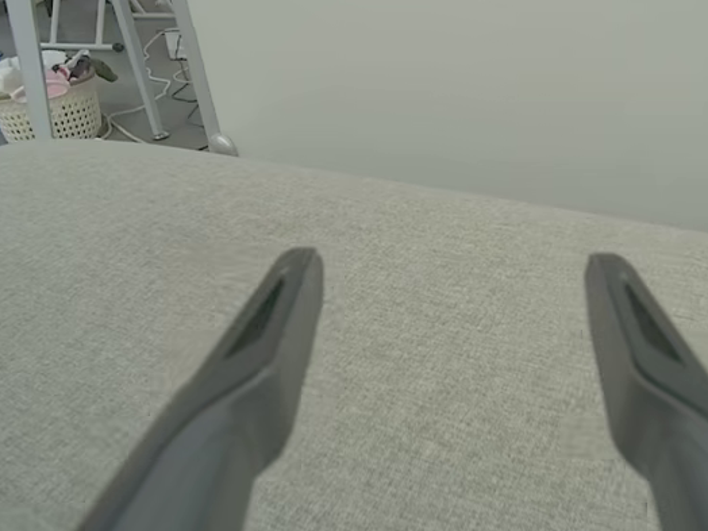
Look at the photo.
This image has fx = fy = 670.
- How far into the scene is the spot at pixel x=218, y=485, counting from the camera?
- 3.0 inches
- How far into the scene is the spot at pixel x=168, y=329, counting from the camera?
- 12.2 inches
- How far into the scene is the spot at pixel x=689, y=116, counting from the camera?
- 19.6 inches
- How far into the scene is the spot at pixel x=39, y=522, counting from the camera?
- 9.2 inches
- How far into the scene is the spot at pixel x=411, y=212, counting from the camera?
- 15.2 inches
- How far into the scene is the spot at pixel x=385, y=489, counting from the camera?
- 8.7 inches
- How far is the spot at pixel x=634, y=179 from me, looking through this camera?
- 21.7 inches
